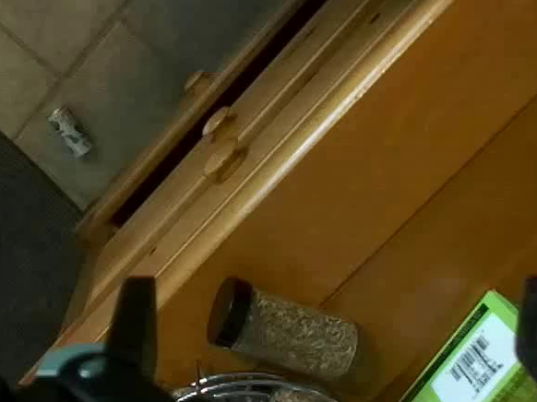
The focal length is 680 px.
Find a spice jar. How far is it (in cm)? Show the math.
Location: (268, 328)
Edge pixels: (272, 363), (294, 304)
Size in the image = sqrt((294 - 272)**2 + (363 - 304)**2) = 63 px
True size ~ 4.0 cm
Distance from the camera = focal length * true size / size in the image = 680 * 4.0 / 63 = 43.2 cm
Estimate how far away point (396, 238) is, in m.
0.442
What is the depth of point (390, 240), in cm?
44.2
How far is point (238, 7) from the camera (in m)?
1.259
